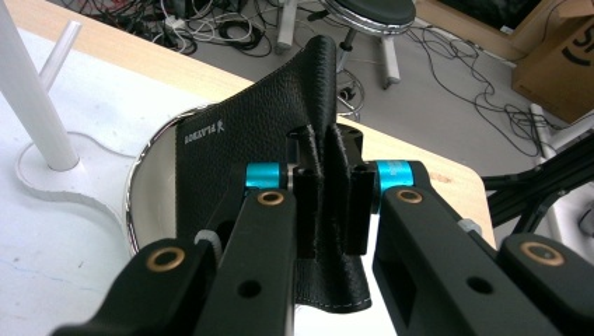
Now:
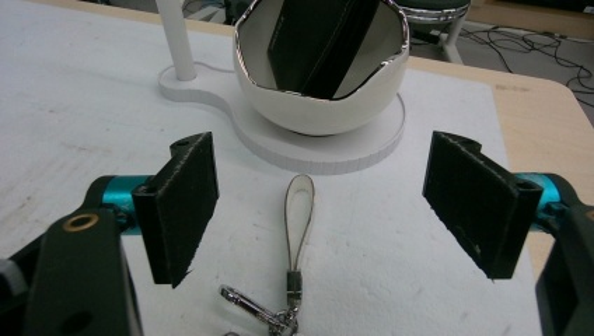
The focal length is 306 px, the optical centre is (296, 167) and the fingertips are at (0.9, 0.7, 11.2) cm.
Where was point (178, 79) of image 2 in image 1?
[49, 167]
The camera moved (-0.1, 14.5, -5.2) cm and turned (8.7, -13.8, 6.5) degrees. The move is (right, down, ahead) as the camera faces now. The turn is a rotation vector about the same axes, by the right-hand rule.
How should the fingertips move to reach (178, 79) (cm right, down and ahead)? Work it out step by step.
Match in image 1: (49, 167)
Lens distortion: small
With the camera's turn undone = (49, 167) rotated by (-8.7, 13.8, -6.5) degrees = (153, 231)
Disparity in y = 231 - 79 = 152 px
Pixels from centre = 231 - 167 = 64 px
Depth = (focal length * move down - pixels from centre * move ahead) / disparity = (306 * 14.5 - 64 * (-5.2)) / 152 = (4437 - (-332.8)) / 152 = 4769.8 / 152 = 31.4 cm
Right of the camera: about -12.2 cm
Down from the camera: about -9.2 cm
From the fingertips = (right, down, depth) - fingertips = (-12.2, -9.2, 31.4) - (0.9, 0.7, 11.2) = (-13.1, -9.9, 20.2) cm
Is that point where the fingertips would close? no
